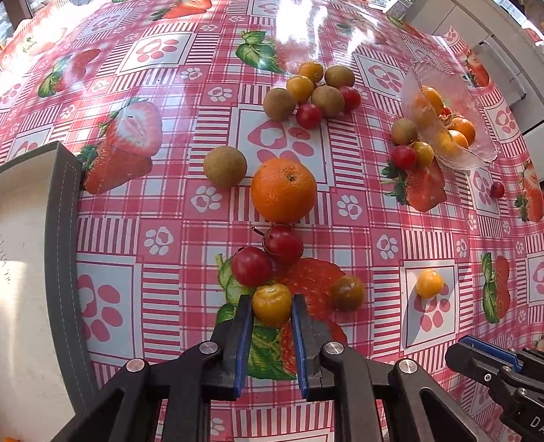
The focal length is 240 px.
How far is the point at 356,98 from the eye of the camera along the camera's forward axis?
179 millimetres

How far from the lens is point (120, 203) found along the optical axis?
0.141 m

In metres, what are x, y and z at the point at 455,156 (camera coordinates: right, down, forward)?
(0.165, -0.062, 0.166)

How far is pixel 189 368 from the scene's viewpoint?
0.066 meters

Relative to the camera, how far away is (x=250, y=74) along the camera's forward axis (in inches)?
7.44

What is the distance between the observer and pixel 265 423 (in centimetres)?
11.7

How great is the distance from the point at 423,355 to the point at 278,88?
23.9 centimetres

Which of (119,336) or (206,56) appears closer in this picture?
(119,336)

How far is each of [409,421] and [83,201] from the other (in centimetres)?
21.2

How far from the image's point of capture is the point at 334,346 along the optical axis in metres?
0.076

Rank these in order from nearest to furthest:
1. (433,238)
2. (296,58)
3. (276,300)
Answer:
1. (276,300)
2. (433,238)
3. (296,58)

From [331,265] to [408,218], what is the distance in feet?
0.268

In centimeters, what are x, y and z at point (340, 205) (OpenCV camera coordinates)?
(4.8, -1.1, 16.6)

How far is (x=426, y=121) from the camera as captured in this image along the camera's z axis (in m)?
0.168

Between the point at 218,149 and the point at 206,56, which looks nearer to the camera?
the point at 218,149

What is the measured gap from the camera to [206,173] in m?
0.142

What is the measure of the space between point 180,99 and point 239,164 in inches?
3.64

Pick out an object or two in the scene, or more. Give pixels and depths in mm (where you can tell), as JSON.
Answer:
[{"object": "brownish tomato", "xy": [347, 293], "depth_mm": 130}, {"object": "orange", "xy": [284, 190], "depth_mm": 128}, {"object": "grey tray", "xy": [63, 246]}, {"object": "yellow cherry tomato", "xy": [272, 304], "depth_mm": 109}, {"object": "bowl", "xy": [447, 117], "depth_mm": 186}]
